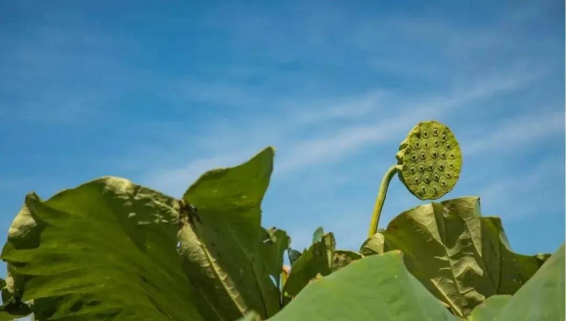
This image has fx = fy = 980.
**What depth would a depth sensor at the camera report for the lotus seed, in m? Answer in a sentence.**
I'd say 1.49 m.

**How wide is the lotus seed where the fingers would close on it, in m? Tell me briefly.**
0.10 m or so.

**What width must the gripper clear to close on the curved stem near (381,199), in m? Tell me briefly.**
Around 0.01 m across.

